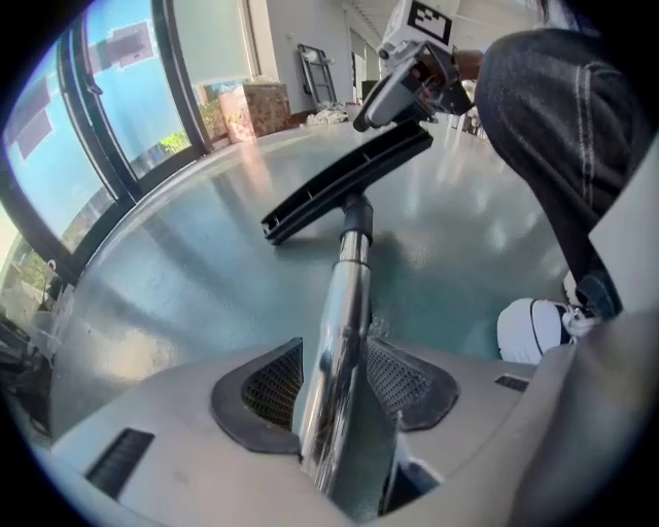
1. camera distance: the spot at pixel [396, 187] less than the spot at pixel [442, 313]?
No.
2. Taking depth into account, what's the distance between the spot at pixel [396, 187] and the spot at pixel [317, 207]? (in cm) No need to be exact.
Roughly 23 centimetres.
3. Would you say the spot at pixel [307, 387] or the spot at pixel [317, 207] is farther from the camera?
The spot at pixel [317, 207].
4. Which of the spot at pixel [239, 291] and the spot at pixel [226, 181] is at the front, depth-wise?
The spot at pixel [239, 291].
